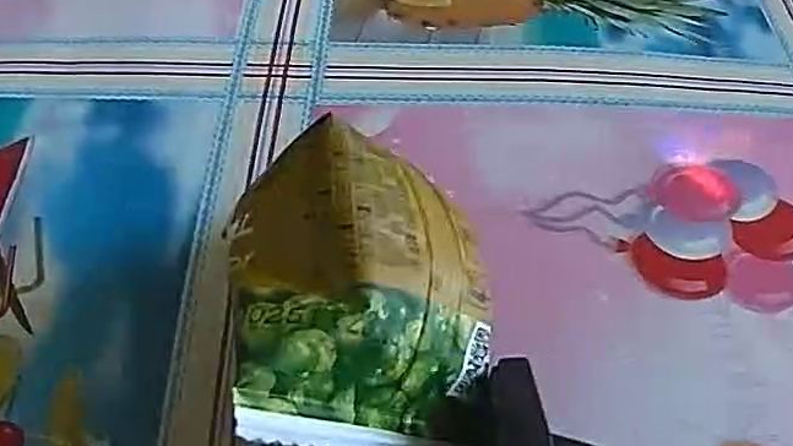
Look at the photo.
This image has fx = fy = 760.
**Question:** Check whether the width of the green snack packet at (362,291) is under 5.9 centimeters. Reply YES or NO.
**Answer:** YES.

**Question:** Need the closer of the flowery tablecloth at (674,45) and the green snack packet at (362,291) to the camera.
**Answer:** The green snack packet.

